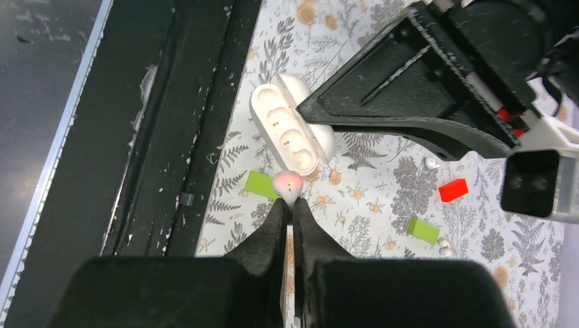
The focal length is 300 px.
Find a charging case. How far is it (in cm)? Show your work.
Location: (300, 141)
Endpoints: (268, 83), (316, 166)
Size in the image = sqrt((316 - 268)**2 + (166 - 83)**2) = 96 px
Actual size ~ 6.3 cm
Depth = focal length * actual size / size in the image = 300 * 6.3 / 96 = 19.7 cm
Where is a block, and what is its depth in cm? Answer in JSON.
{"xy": [425, 231], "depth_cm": 44.4}
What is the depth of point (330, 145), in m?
0.184
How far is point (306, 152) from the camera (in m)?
0.195
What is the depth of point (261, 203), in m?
0.365
